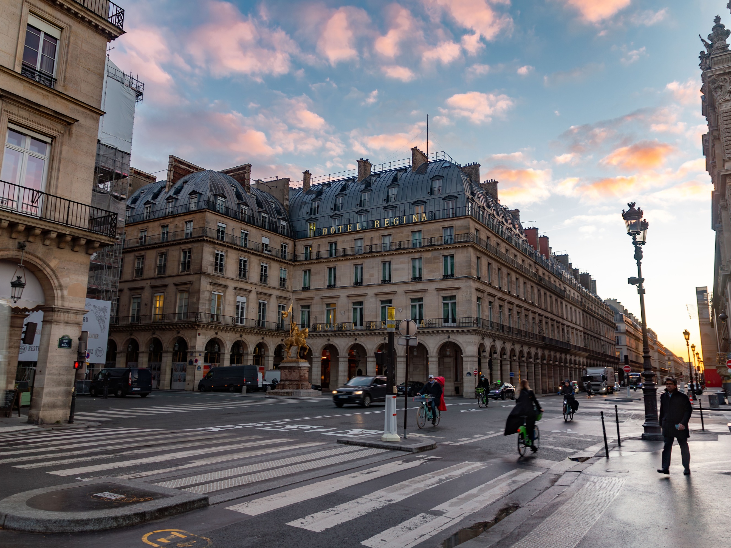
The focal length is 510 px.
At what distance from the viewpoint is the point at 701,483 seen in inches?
299

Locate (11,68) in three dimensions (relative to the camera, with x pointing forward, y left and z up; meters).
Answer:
(14.34, 10.12, 5.89)

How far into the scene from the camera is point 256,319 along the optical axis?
5150 cm

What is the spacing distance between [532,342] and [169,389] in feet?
130

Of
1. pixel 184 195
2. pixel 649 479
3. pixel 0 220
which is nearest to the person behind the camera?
pixel 649 479

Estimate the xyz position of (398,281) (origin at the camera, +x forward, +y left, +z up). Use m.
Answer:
(50.64, -3.35, -0.73)

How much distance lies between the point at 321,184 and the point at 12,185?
4806 cm

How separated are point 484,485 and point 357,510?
8.65 ft

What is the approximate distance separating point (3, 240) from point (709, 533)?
16304mm

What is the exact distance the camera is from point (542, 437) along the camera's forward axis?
1433 centimetres

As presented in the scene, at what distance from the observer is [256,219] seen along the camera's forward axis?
53.9 m

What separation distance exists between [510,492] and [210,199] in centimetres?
4595

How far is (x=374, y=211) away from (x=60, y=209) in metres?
40.9

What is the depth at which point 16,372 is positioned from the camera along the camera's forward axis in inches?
965

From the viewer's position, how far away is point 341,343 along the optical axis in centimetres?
5229

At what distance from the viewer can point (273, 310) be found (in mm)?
54109

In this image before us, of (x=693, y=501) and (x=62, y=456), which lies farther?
(x=62, y=456)

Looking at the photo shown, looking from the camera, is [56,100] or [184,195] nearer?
[56,100]

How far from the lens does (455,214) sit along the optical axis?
162ft

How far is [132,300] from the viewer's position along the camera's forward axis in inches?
2036

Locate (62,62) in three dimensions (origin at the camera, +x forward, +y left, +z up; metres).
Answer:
(15.70, 9.49, 6.64)

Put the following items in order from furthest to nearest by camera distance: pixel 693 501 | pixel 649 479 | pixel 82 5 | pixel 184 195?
pixel 184 195 > pixel 82 5 > pixel 649 479 > pixel 693 501

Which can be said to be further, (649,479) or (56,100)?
(56,100)
